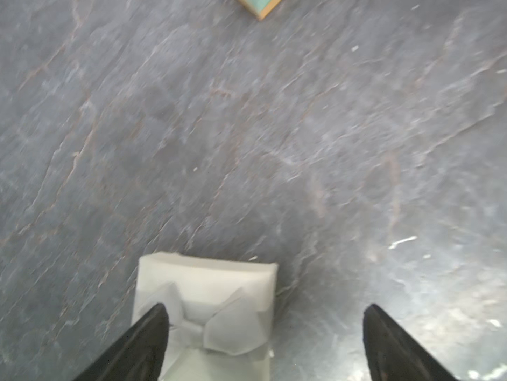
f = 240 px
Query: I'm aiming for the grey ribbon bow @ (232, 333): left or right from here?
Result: Left, judging by the image.
